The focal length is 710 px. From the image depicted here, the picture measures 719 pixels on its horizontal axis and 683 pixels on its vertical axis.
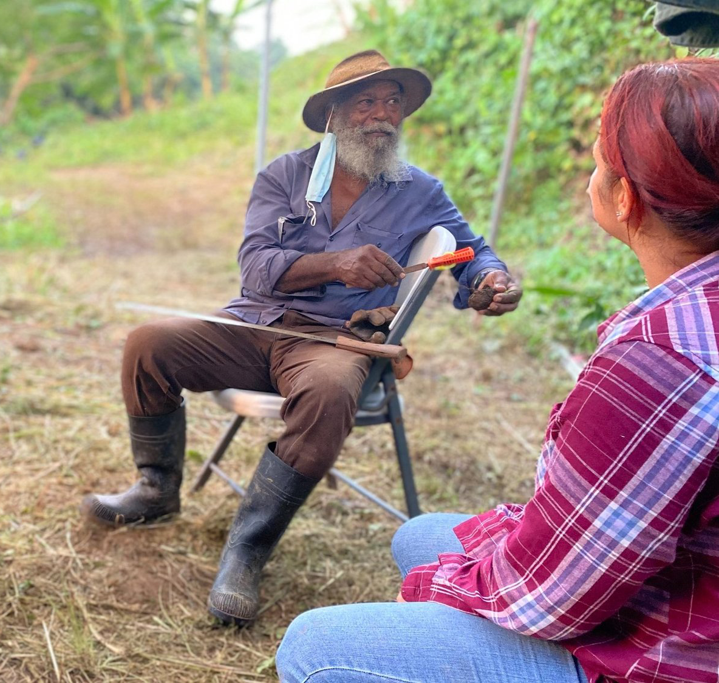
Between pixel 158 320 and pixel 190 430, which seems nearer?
pixel 158 320

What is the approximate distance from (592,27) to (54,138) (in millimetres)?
16254

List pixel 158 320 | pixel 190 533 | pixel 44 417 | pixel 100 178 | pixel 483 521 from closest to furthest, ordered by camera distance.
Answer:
pixel 483 521 < pixel 158 320 < pixel 190 533 < pixel 44 417 < pixel 100 178

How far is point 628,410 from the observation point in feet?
3.32

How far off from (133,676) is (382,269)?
1.31 metres

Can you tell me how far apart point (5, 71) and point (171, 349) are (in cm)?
2226

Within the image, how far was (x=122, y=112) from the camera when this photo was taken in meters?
22.2

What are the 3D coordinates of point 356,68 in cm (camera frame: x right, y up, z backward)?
(-1, 80, -208)

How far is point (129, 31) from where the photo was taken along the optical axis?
19.5 meters

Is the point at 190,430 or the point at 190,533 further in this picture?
the point at 190,430

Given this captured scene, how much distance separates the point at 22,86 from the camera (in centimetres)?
2016

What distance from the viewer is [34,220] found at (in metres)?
8.34

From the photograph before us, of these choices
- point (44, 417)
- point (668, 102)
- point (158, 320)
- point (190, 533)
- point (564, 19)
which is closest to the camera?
point (668, 102)

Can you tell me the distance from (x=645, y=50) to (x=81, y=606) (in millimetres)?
4059

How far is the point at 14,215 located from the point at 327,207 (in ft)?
22.6

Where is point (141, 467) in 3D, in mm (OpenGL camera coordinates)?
(-730, -421, -2377)

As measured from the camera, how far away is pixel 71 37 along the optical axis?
2067 cm

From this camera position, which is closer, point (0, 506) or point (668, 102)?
point (668, 102)

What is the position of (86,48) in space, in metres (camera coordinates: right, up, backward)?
(-7.92, 8.50, -20.58)

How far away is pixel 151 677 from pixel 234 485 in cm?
80

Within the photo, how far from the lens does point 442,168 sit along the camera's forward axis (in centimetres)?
761

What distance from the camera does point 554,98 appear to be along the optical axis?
20.3ft

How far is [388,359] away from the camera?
226cm
